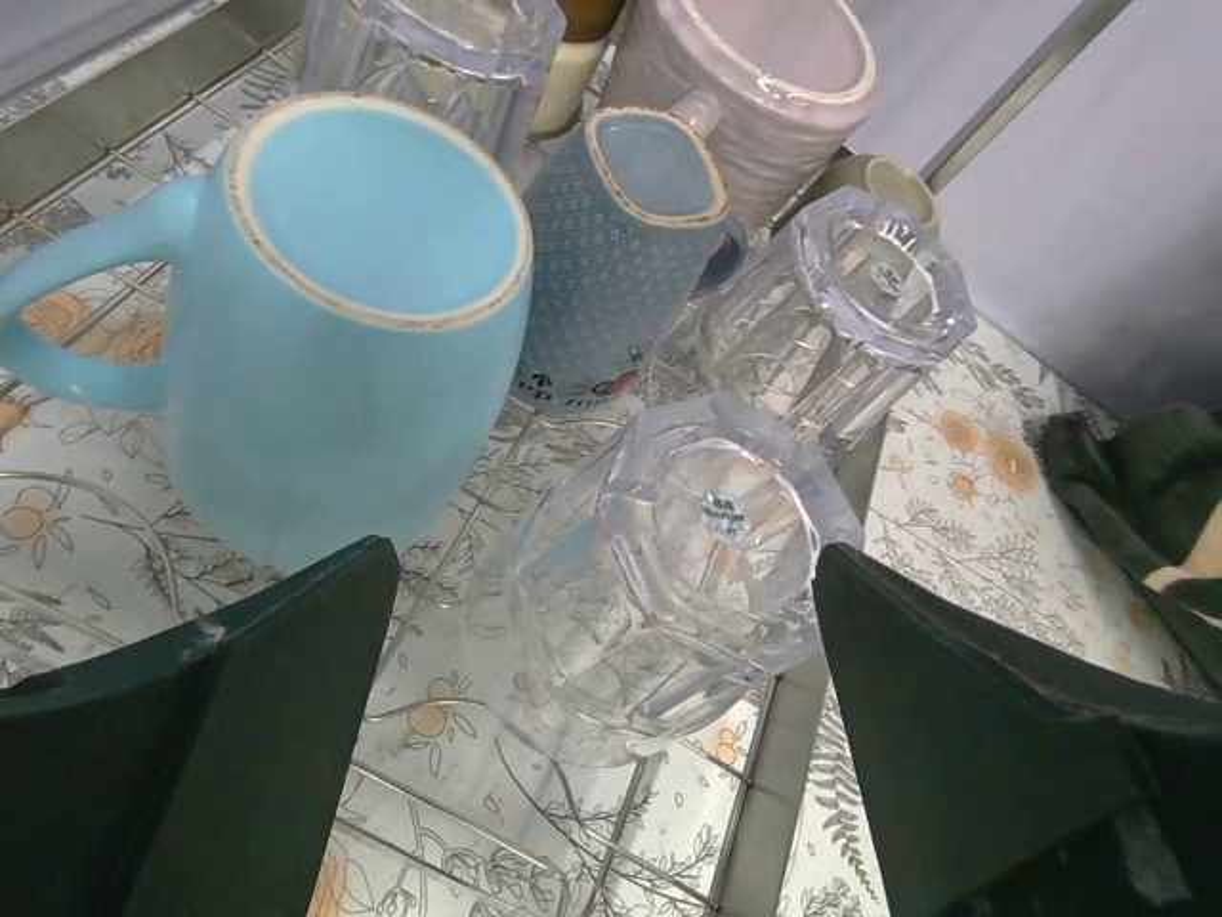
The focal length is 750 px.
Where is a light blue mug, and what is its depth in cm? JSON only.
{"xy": [350, 256], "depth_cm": 13.3}
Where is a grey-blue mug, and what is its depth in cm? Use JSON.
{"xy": [634, 228], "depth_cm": 19.9}
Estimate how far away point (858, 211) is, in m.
0.239
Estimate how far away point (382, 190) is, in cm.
14.3
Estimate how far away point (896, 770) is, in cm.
10.7
